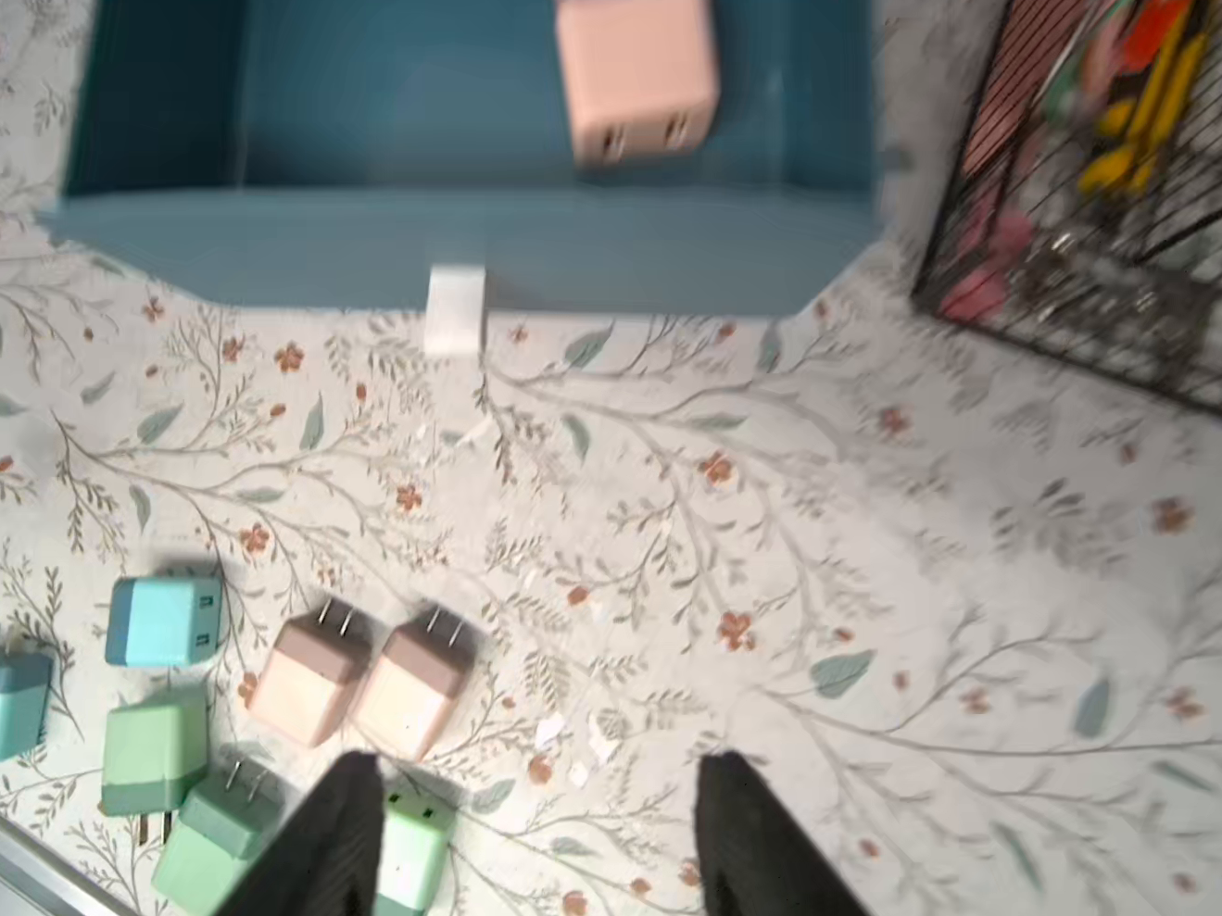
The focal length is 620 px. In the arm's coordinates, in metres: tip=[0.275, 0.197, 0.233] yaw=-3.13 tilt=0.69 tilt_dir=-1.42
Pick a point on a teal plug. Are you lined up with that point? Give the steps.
Teal plug: at (162, 608)
Spot straight below the gripper: (608, 645)
Error right in the picture ~ -0.223 m
Error up in the picture ~ 0.015 m
Picture right, in the arm's axes = (cos(yaw), sin(yaw)) = (cos(-3.13), sin(-3.13)) = (-1.000, -0.012)
Picture up, in the arm's axes = (-sin(yaw), cos(yaw)) = (0.012, -1.000)
Move = error right * picture right + error up * picture up = -0.223 * (-1.000, -0.012) + 0.015 * (0.012, -1.000) = (0.223, -0.012) m
Target = tip + move = (0.275, 0.197) + (0.223, -0.012) = (0.498, 0.185) m
Distance to move = sqrt(0.223**2 + (-0.012)**2) = 0.223 m
Lined up (within 0.02 m)? 0.223 >= 0.02, so no
